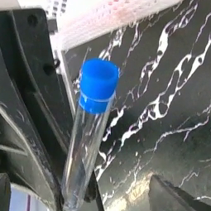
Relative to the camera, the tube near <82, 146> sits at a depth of 12.9 cm.
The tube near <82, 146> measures 1.2 cm across.
